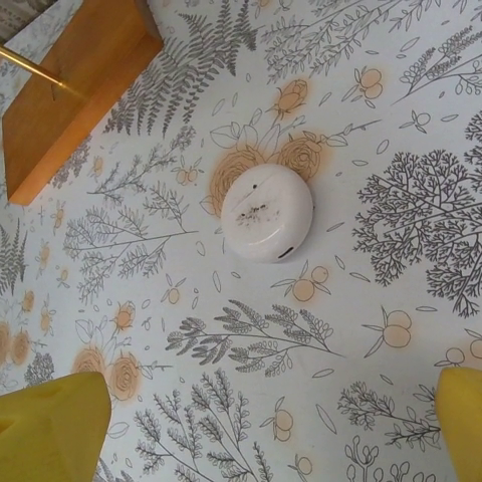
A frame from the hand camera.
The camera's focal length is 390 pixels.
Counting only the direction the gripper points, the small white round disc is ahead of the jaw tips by 10 centimeters.
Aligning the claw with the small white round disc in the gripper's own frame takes 0 centimeters to the left and 1 centimeter up.
